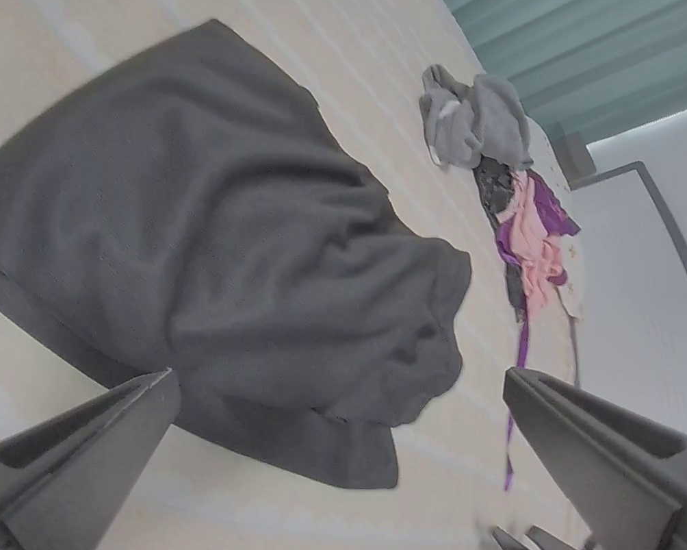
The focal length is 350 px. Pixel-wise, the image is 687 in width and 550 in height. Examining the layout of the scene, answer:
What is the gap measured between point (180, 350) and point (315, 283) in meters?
0.081

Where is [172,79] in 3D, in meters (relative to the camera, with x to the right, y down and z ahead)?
(-0.094, -0.102, 0.161)

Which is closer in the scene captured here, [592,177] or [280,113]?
[280,113]

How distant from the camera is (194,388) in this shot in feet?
0.505

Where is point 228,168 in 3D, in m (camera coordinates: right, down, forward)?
(-0.059, -0.053, 0.169)

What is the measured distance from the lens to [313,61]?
0.942ft

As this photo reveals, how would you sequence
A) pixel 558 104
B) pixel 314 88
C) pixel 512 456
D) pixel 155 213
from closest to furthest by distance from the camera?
pixel 155 213 < pixel 314 88 < pixel 512 456 < pixel 558 104

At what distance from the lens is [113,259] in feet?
0.395

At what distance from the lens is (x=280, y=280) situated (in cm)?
17.8

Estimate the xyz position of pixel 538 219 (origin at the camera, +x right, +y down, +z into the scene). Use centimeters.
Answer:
(35.2, -9.0, 58.9)

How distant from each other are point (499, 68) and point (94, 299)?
181.5cm

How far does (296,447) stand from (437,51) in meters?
0.759

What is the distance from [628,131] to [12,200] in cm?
209.9

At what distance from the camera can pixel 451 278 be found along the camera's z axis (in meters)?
0.311

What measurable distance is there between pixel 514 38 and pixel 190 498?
1.796 meters

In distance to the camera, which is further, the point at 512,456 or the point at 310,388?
the point at 512,456

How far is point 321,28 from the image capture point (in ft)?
1.014

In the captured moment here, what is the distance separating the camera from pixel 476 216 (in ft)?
1.788

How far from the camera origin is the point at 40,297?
109 mm

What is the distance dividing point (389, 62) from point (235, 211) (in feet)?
1.209

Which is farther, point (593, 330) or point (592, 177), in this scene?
point (592, 177)

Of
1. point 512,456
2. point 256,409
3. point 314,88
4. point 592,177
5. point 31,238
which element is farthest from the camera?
point 592,177

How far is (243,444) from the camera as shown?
173 millimetres
